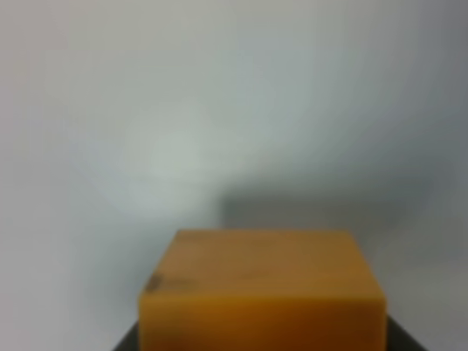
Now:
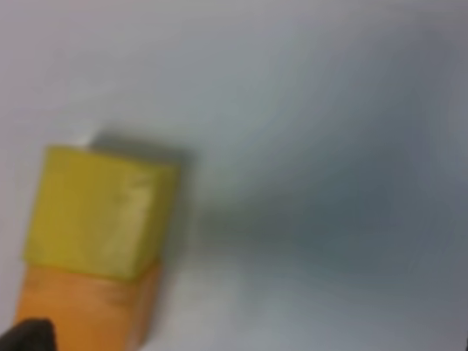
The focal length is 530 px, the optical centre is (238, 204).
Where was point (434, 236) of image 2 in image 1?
out of view
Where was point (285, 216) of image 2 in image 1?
out of view
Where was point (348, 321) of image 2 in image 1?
out of view
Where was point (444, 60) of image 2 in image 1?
out of view
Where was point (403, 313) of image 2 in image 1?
out of view
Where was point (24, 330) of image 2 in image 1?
on the gripper
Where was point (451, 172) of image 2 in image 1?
out of view
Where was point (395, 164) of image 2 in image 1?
out of view
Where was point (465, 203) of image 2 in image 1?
out of view
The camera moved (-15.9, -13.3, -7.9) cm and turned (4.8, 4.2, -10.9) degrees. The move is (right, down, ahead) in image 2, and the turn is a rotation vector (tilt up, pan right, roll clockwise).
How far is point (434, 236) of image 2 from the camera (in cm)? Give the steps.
In image 1: out of view, so can't triangulate
Estimated depth ≈ 21.2 cm
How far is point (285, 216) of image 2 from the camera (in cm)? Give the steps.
In image 1: out of view, so can't triangulate
Estimated depth ≈ 21.3 cm
